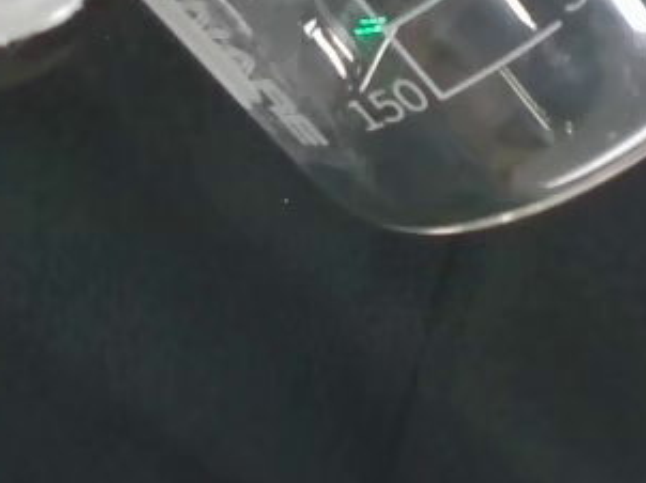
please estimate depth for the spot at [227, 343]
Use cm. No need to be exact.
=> 31 centimeters from the camera.
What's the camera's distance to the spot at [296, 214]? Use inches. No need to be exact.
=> The depth is 13 inches.
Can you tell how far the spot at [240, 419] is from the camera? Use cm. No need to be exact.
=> 32 centimeters or so.
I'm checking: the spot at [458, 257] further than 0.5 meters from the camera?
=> No
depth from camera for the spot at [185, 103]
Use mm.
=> Close to 310 millimeters.
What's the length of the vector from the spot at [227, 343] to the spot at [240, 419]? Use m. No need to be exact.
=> About 0.02 meters, straight-line.
